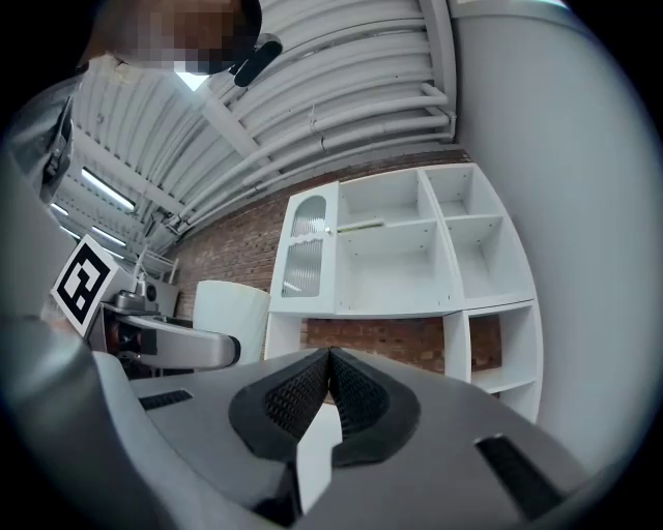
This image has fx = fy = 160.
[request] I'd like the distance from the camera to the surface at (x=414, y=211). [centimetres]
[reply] It's about 79.4 centimetres away.
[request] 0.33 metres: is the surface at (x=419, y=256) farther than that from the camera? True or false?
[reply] true
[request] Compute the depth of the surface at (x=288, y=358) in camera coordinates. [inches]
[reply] I'd say 3.6 inches.
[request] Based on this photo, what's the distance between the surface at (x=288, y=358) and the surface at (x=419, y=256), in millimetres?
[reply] ~772 millimetres
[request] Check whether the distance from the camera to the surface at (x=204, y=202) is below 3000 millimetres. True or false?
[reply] true
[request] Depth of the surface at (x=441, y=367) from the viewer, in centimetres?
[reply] Depth: 54.5 centimetres.
